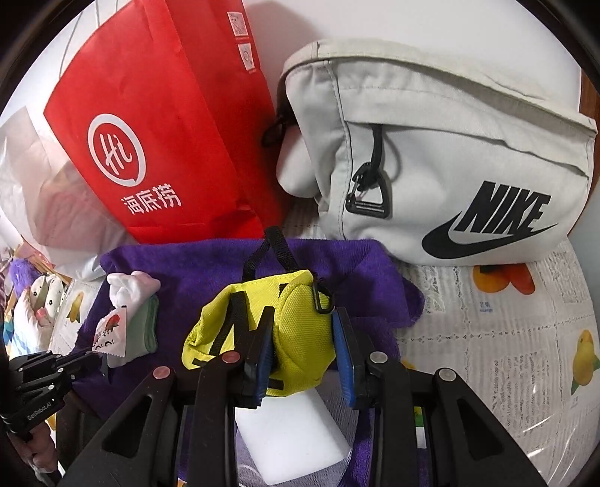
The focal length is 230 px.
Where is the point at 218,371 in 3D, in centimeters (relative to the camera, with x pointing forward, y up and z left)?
(6.6, -3.9, 2.9)

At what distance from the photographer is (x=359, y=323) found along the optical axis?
0.143m

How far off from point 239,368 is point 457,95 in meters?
0.183

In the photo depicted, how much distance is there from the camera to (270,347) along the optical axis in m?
0.091

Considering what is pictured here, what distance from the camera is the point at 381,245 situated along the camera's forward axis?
17.1 centimetres

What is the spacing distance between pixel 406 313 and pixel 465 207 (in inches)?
3.31

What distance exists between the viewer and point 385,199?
14.7 centimetres

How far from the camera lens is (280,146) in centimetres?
21.4

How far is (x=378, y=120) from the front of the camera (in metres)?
0.119

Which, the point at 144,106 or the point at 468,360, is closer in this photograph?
the point at 144,106

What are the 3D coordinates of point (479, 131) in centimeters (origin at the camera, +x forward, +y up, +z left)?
(9.8, 7.8, -11.0)

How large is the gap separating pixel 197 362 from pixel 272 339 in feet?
0.214

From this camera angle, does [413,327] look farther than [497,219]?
Yes

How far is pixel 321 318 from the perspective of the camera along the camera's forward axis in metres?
0.108

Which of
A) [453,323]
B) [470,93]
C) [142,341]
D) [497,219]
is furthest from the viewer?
[142,341]

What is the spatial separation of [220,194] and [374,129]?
128 millimetres

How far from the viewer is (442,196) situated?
0.129 metres
